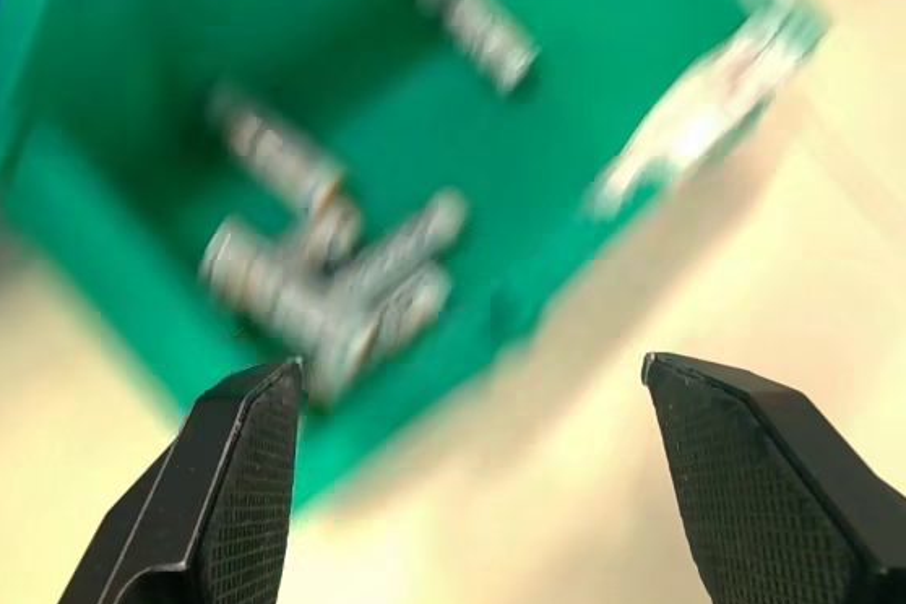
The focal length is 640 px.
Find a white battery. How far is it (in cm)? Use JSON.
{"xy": [489, 36], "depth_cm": 24.1}
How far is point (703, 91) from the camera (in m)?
0.198
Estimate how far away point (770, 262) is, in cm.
24.7
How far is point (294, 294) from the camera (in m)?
0.183
